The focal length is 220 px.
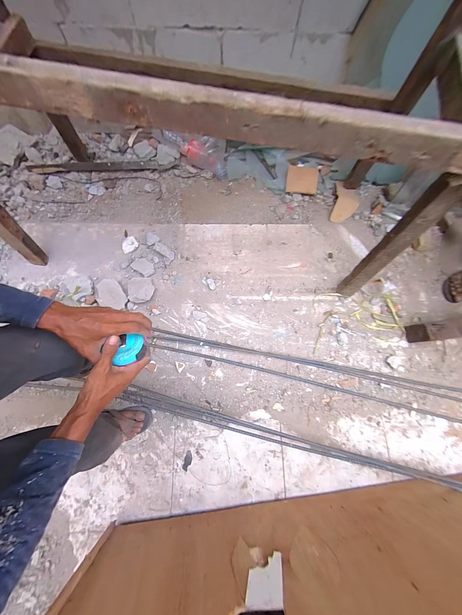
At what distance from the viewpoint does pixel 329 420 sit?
0.862 meters

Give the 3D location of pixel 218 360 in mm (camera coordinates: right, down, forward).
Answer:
(-51, 217, 904)

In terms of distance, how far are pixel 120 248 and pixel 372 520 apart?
4.438ft

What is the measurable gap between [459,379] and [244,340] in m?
0.908

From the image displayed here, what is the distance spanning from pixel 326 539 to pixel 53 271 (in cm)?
137.5

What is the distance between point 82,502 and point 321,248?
4.538 feet

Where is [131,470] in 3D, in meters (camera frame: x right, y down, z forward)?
(-0.362, 0.593, 0.801)

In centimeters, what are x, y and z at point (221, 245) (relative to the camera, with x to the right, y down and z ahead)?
(-4.7, -29.8, 105.4)

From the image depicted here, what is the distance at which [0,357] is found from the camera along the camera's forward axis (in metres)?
0.365

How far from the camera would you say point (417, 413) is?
88.2 cm

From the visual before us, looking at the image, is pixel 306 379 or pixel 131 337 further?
pixel 306 379

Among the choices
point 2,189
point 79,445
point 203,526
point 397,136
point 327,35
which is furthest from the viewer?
point 2,189

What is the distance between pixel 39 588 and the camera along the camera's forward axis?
0.716m

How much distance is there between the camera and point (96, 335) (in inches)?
14.48

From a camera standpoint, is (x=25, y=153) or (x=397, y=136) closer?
(x=397, y=136)

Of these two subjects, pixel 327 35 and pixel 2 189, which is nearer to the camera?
pixel 327 35

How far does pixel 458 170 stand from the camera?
0.414m

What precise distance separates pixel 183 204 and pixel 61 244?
610 millimetres

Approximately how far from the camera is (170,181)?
1157 millimetres

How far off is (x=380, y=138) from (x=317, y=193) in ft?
2.655

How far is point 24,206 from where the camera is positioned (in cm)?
109.5

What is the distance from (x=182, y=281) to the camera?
0.994 m

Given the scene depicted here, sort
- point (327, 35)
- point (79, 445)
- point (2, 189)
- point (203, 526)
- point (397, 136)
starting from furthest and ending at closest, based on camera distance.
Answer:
point (2, 189)
point (327, 35)
point (203, 526)
point (397, 136)
point (79, 445)
